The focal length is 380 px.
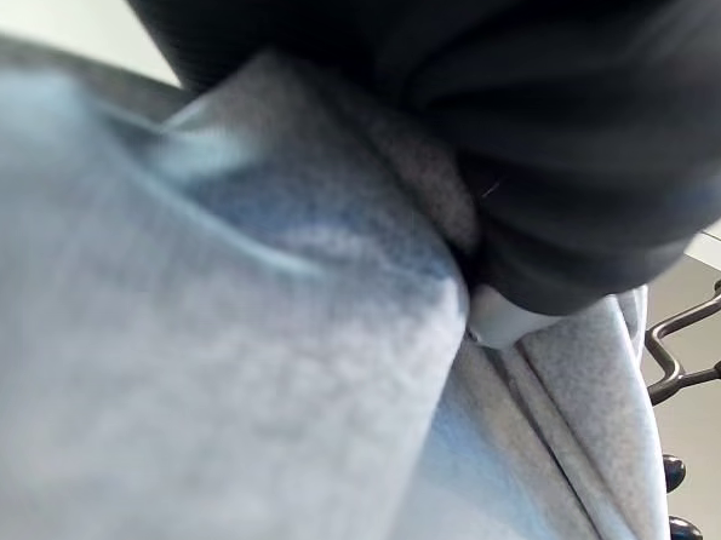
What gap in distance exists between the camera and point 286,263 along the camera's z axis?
0.223 feet

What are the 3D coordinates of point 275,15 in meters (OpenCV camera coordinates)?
(-0.014, -0.042, 0.066)

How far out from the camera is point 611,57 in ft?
0.15

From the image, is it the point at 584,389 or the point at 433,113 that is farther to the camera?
the point at 584,389

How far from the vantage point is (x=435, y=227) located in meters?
0.08

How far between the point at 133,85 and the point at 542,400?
108 mm

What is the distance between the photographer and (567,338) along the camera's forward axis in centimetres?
8.9

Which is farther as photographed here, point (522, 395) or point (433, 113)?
point (522, 395)

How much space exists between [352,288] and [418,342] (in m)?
0.02

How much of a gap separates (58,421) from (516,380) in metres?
0.09

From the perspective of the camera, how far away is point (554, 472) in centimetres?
8.9

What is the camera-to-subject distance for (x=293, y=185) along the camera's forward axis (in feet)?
0.23

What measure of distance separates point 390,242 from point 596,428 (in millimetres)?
67

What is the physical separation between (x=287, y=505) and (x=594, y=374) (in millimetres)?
73

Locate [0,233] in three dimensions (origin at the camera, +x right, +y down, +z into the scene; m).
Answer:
(-0.051, -0.005, 0.055)

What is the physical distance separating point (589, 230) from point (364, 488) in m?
0.06

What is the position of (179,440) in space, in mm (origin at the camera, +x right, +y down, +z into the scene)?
(-28, 26, 57)

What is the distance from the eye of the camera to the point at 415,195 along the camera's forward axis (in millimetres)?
77

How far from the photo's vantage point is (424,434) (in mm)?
75

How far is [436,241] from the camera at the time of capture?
0.252ft
